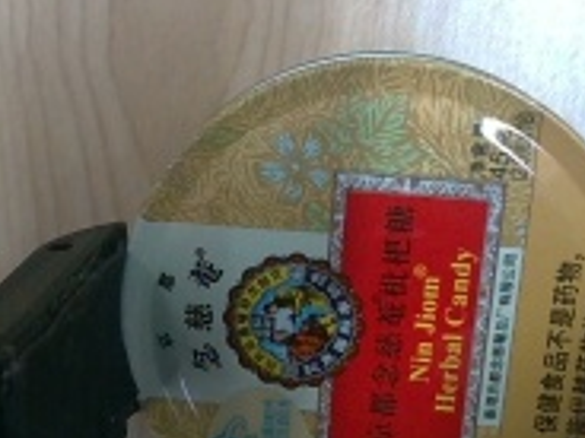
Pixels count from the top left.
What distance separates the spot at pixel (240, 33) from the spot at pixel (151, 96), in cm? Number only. 1.9
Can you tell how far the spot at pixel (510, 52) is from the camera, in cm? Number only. 11.5
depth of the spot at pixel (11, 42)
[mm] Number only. 121
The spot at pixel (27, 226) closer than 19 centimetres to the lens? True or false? True.
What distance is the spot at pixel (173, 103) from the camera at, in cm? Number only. 12.0
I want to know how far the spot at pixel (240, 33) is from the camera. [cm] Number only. 11.7
